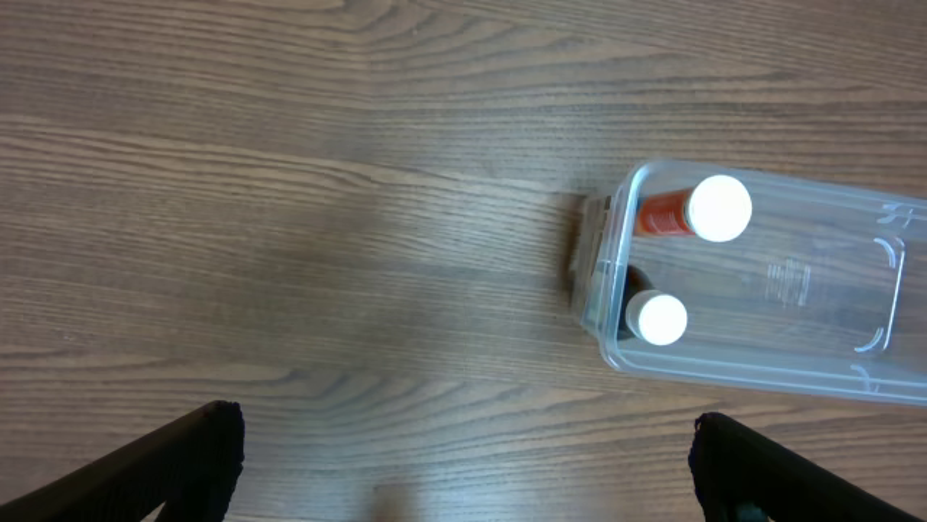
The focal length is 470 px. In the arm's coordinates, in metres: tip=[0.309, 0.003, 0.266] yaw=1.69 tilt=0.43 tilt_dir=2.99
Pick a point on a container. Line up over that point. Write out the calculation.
Container: pixel (806, 325)
Going straight down, the gripper lands at: (421, 288)
Error right in the picture ~ 0.335 m
Error up in the picture ~ -0.033 m
Picture right, in the arm's axes = (cos(yaw), sin(yaw)) = (cos(1.69), sin(1.69)) = (-0.119, 0.993)
Picture up, in the arm's axes = (-sin(yaw), cos(yaw)) = (-0.993, -0.119)
Move = error right * picture right + error up * picture up = 0.335 * (-0.119, 0.993) + (-0.033) * (-0.993, -0.119) = (-0.007, 0.337) m
Goal = tip + move = (0.309, 0.003) + (-0.007, 0.337) = (0.302, 0.340) m
Distance to move = sqrt((-0.007)**2 + 0.337**2) = 0.337 m
Lined up before moving (within 0.02 m)? 0.337 >= 0.02, so no
